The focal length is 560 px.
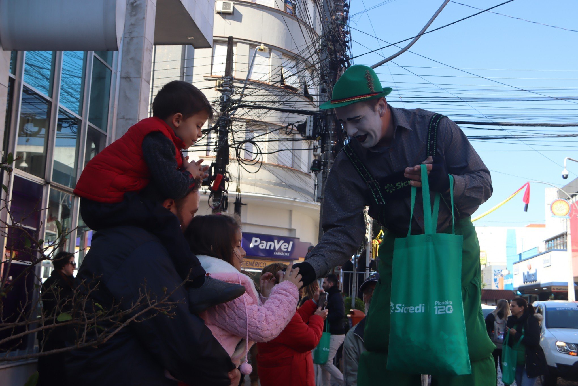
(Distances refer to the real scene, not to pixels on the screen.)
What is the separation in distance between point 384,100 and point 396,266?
87cm

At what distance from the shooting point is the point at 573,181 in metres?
42.2

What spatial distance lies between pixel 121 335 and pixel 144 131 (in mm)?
841

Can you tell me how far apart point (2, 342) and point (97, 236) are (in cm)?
55

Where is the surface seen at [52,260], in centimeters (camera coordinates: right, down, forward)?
(-89, 25, 213)

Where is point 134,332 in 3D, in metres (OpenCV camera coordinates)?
(-0.57, 0.51, 2.08)

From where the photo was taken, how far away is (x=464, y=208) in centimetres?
248

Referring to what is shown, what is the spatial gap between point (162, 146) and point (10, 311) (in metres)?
5.32

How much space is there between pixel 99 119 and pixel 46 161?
1939 millimetres

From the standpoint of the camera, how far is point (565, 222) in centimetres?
3969

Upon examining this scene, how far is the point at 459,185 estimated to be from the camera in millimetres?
2383

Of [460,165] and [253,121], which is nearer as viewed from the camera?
[460,165]

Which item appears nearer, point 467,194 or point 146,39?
point 467,194

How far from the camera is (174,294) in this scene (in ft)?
6.79

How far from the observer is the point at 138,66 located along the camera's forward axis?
791cm

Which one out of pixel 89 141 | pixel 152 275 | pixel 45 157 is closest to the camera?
pixel 152 275

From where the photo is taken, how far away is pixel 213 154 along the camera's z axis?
24.2 metres

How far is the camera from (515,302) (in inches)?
395

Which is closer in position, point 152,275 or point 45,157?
point 152,275

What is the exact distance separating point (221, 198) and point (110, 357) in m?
16.8

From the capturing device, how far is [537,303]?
43.4ft

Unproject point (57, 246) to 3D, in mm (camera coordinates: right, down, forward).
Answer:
(-817, 189, 1997)

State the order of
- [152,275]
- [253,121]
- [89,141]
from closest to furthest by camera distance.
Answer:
[152,275] < [89,141] < [253,121]
